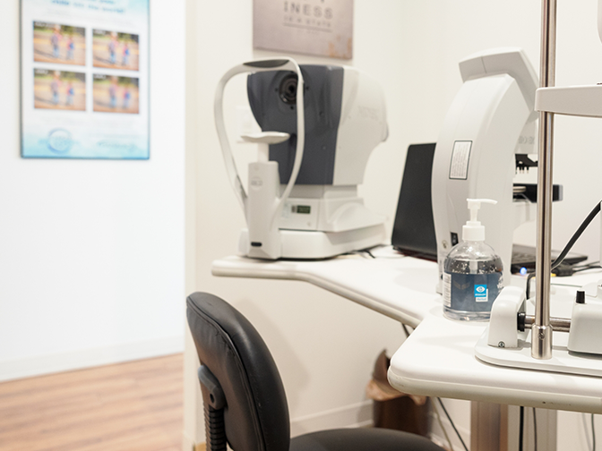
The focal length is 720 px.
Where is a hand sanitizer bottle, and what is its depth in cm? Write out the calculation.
Position in the image: (471, 272)
Endpoints: (467, 319), (478, 199)
Size in pixels = √((478 - 467)² + (319 - 199)²) = 121 px
Real size ≈ 18.2 cm
Depth = focal length × real size / size in pixels = 720 × 18.2 / 121 = 108.3 cm
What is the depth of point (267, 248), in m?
1.602
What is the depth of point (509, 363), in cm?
84.5
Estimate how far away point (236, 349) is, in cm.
105.2
